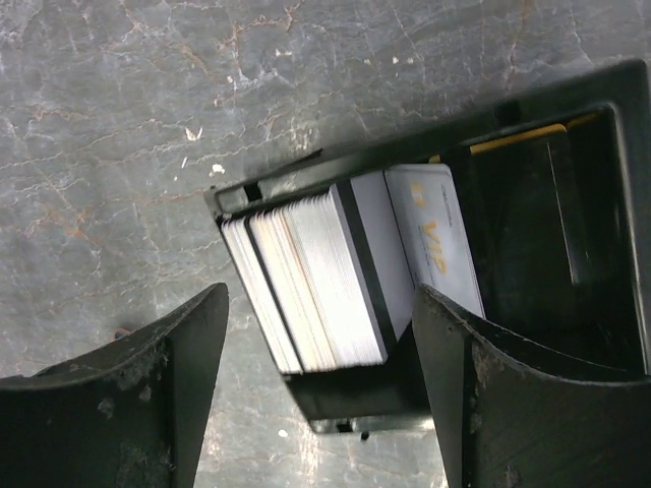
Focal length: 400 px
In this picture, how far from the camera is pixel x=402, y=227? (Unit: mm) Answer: The camera is 207 mm from pixel x=402, y=227.
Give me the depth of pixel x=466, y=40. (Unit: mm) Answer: About 181 mm.
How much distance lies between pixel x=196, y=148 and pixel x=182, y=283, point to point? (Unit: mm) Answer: About 97 mm.
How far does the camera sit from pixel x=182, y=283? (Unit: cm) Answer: Depth: 28 cm.
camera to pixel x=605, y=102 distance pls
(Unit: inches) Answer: About 4 in.
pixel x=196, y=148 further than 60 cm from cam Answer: No.
